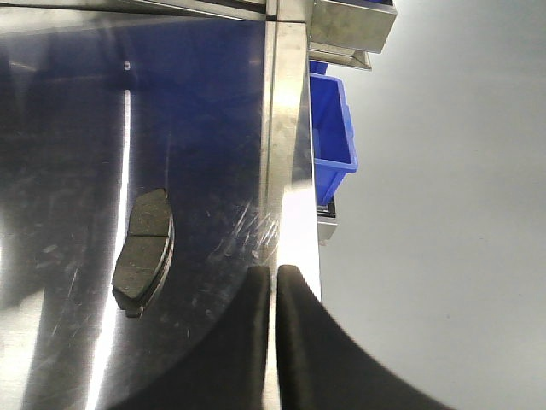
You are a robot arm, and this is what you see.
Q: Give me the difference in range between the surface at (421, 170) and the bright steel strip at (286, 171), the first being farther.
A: Roughly 1.10 meters
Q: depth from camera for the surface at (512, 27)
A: Roughly 2.19 meters
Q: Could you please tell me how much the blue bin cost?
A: Sorry, the photo can't tell me its price.
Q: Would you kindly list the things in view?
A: Shiny metal surface, dark elongated object, blue bin, grey floor, dark gripper.
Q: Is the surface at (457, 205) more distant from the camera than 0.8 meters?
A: Yes
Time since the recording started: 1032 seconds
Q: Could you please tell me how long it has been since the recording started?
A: 1032 seconds.
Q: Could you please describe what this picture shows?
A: A view from above shows a shiny, dark metal surface with a dark, elongated object resting on it, beside a plain grey floor with a blue bin, and a dark gripper shape at the bottom edge.
